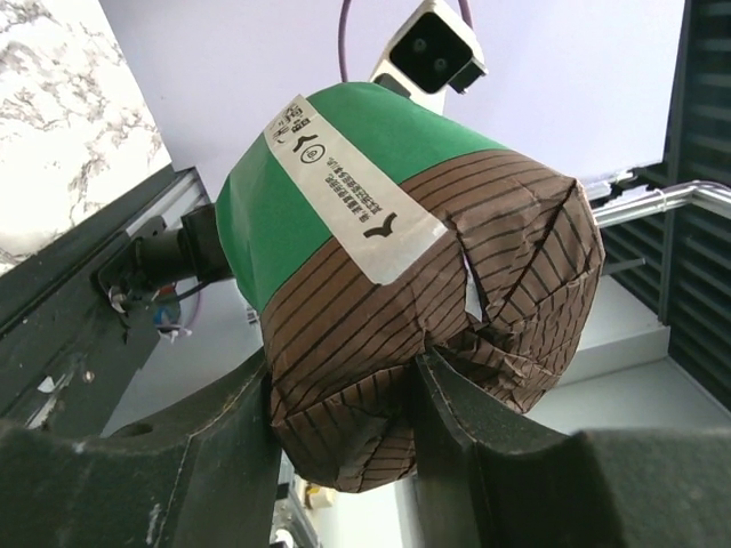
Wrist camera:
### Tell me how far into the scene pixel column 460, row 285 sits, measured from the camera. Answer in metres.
0.112m.

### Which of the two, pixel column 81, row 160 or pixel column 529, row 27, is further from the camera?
Pixel column 529, row 27.

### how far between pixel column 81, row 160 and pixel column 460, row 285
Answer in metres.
0.527m.

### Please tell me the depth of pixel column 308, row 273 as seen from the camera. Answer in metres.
0.116m.

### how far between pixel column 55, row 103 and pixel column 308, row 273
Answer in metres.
0.512m.

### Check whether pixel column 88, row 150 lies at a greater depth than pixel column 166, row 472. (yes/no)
Yes.

